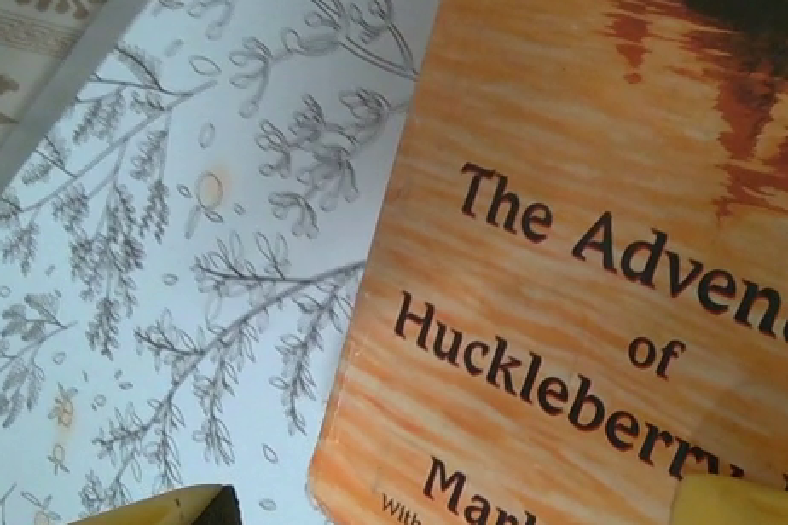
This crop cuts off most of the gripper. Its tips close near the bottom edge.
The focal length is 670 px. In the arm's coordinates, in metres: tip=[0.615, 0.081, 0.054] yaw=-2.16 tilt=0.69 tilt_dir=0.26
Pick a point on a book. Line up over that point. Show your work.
Book: pixel (683, 234)
Where the gripper would land: (492, 491)
Offset right in the picture ≈ 0.029 m
Offset up in the picture ≈ 0.038 m
Picture right, in the arm's axes = (cos(yaw), sin(yaw)) = (cos(-2.16), sin(-2.16)) = (-0.556, -0.831)
Picture up, in the arm's axes = (-sin(yaw), cos(yaw)) = (0.831, -0.556)
Move = offset right × picture right + offset up × picture up = 0.029 × (-0.556, -0.831) + 0.038 × (0.831, -0.556) = (0.015, -0.045) m
New position = tip + move = (0.615, 0.081) + (0.015, -0.045) = (0.630, 0.036) m
Distance to move = √(0.015² + (-0.045)²) = 0.047 m
Lined up already (within 0.02 m)? 0.047 ≥ 0.02, so no
